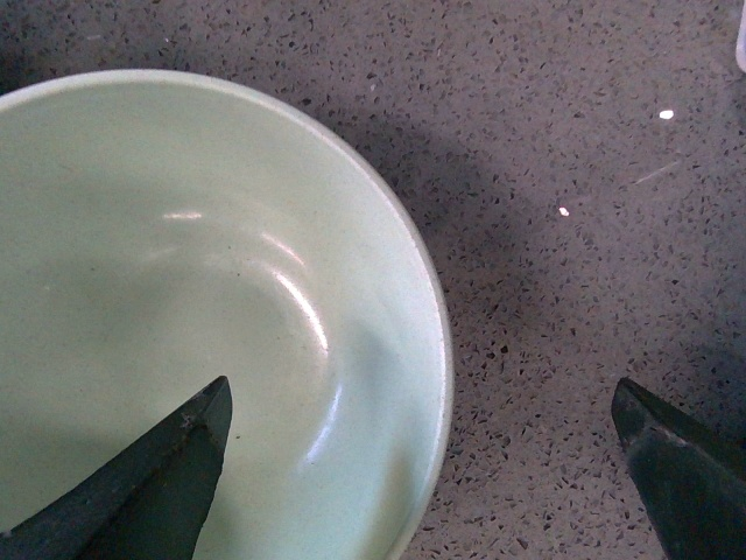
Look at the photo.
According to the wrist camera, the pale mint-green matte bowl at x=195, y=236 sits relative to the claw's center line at 9 millimeters up.
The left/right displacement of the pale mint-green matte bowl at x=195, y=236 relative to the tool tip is 65 millimeters left.
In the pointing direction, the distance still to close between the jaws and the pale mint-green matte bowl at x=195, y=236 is 61 millimeters.
